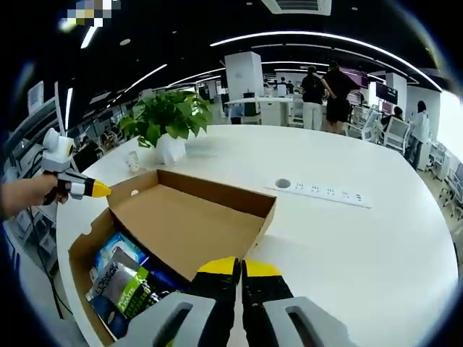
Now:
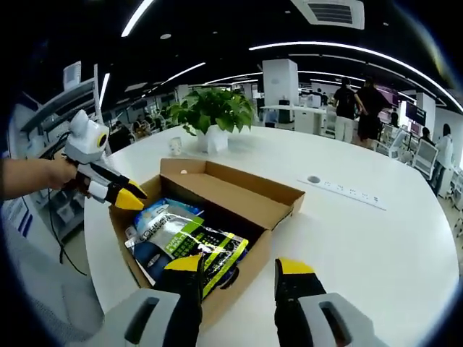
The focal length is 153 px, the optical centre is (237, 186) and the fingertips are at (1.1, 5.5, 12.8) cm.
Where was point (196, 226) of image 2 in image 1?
[146, 273]
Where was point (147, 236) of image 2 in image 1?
[101, 288]
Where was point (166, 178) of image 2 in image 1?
[113, 213]
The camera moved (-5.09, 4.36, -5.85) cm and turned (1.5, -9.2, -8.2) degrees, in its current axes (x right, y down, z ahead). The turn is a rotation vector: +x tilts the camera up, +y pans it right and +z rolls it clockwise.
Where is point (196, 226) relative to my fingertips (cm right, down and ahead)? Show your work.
Same point in image 1: (146, 273)
Lens distortion: too large to triangulate
Depth ≈ 21.3 cm
Right of the camera ≈ -6.1 cm
Down from the camera ≈ 5.8 cm
From the fingertips = (right, down, depth) − fingertips = (-6.1, 5.8, 21.3) − (1.1, 5.5, 12.8) = (-7.2, 0.3, 8.5) cm
Is that point where the fingertips would close? no
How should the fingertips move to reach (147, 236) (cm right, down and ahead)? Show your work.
Same point in image 1: (101, 288)
Lens distortion: too large to triangulate
Depth ≈ 19.9 cm
Right of the camera ≈ -14.1 cm
Down from the camera ≈ 7.7 cm
From the fingertips = (right, down, depth) − fingertips = (-14.1, 7.7, 19.9) − (1.1, 5.5, 12.8) = (-15.2, 2.2, 7.1) cm
Is that point where the fingertips would close? no
